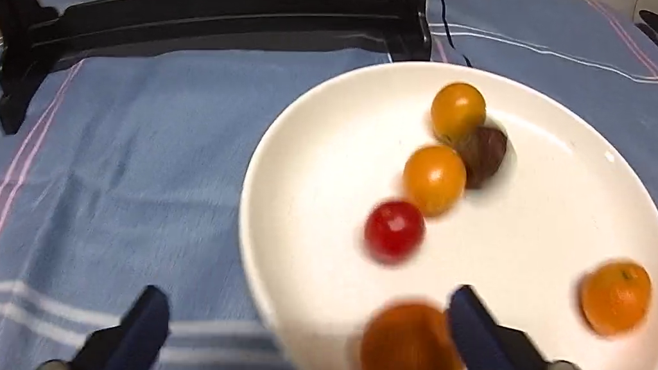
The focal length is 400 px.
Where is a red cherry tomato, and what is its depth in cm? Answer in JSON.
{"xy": [395, 227], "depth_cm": 17.2}
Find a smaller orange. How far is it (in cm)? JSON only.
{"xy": [617, 291], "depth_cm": 14.6}
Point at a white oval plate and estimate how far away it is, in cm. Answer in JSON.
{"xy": [563, 207], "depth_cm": 21.8}
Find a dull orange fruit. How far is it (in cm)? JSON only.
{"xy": [409, 360], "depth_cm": 12.4}
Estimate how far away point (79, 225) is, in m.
0.201
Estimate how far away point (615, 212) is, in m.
0.204
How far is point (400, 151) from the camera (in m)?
0.241
